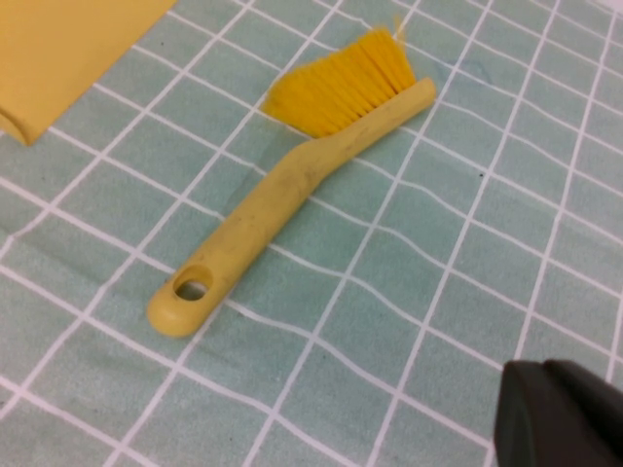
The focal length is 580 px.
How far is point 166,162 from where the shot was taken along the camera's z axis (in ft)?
1.007

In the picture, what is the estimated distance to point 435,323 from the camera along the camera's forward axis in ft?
0.968

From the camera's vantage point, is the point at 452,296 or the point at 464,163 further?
the point at 464,163

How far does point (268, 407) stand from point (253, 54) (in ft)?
0.712

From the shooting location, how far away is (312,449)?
9.81 inches

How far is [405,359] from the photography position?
0.922 ft

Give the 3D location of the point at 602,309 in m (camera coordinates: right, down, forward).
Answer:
(0.162, 0.037, 0.323)

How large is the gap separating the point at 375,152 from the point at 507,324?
0.397 feet

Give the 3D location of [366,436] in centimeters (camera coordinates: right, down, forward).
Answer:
(2.7, 8.5, 25.8)

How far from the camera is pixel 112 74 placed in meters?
0.329

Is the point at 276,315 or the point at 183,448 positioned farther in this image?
the point at 276,315

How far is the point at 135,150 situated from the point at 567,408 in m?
0.260

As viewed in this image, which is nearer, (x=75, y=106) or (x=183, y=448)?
(x=183, y=448)

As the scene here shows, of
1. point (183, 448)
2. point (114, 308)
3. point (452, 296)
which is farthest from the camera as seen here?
point (452, 296)

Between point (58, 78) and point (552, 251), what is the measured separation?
0.949 feet

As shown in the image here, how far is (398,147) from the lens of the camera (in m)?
0.350

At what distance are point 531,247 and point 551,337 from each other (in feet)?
0.177

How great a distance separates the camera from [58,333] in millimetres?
249

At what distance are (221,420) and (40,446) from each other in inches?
2.72

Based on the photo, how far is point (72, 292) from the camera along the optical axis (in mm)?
259

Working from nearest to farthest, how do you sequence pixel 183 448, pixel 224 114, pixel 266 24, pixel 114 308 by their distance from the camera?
pixel 183 448, pixel 114 308, pixel 224 114, pixel 266 24

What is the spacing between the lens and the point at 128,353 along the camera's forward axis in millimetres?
251

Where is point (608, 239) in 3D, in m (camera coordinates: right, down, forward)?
(0.180, -0.001, 0.350)
